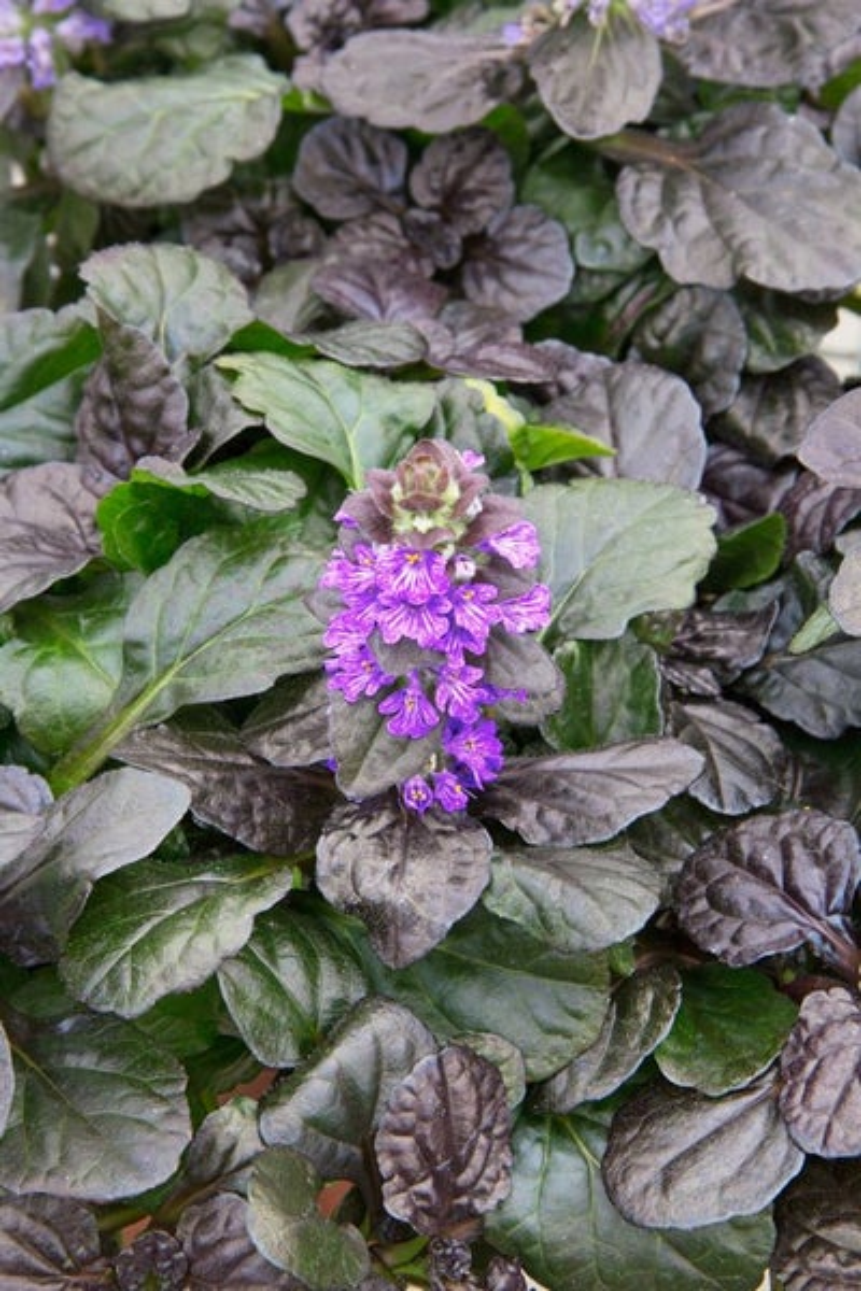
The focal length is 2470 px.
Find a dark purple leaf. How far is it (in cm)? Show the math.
Position in the image: (588, 790)
Opposite edges: (487, 814), (700, 764)
Span in the image = √((700 − 487)² + (814 − 764)²) = 219 px
Physical span ≈ 4.4 cm
Depth = focal length × physical span ÷ span in the image = 2470 × 4.4 ÷ 219 = 49.6 cm
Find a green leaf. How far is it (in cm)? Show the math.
Position in the image: (209, 631)
Opposite edges: (54, 773), (306, 547)
Span in the image = √((306 − 54)² + (773 − 547)²) = 338 px
Physical span ≈ 7.3 cm
Depth = focal length × physical span ÷ span in the image = 2470 × 7.3 ÷ 338 = 53.3 cm
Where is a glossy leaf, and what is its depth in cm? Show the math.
Position in the image: (162, 130)
Opposite edges: (50, 153), (278, 104)
Span in the image = √((278 − 50)² + (153 − 104)²) = 233 px
Physical span ≈ 6.3 cm
Depth = focal length × physical span ÷ span in the image = 2470 × 6.3 ÷ 233 = 66.8 cm
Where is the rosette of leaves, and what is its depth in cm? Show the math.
Position in the image: (433, 242)
Opposite edges: (306, 136), (545, 364)
Span in the image = √((545 − 306)² + (364 − 136)²) = 330 px
Physical span ≈ 8.9 cm
Depth = focal length × physical span ÷ span in the image = 2470 × 8.9 ÷ 330 = 66.6 cm
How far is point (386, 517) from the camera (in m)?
0.473
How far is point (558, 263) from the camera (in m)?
0.654
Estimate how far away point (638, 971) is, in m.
0.524
